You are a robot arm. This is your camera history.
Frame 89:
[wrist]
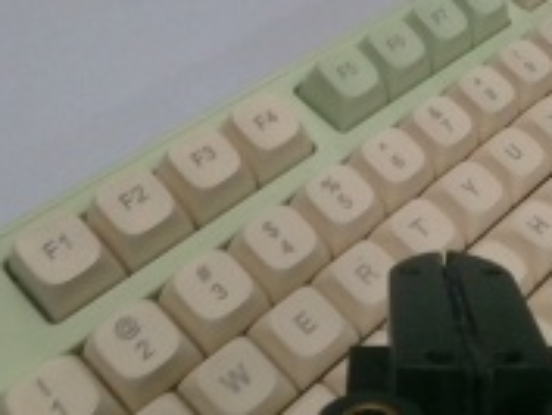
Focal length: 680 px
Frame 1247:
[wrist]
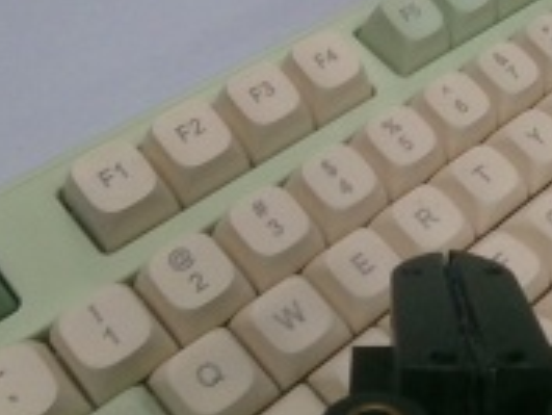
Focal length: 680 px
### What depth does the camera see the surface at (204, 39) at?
22.2 centimetres

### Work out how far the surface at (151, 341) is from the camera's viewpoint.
12.4 centimetres

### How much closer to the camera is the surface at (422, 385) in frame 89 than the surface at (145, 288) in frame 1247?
5.9 centimetres

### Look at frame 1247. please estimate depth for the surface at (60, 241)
14.2 centimetres

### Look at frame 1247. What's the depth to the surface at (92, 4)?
23.1 centimetres

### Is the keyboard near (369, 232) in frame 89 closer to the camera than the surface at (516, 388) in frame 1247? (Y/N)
N

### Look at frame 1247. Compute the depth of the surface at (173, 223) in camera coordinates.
14.4 centimetres

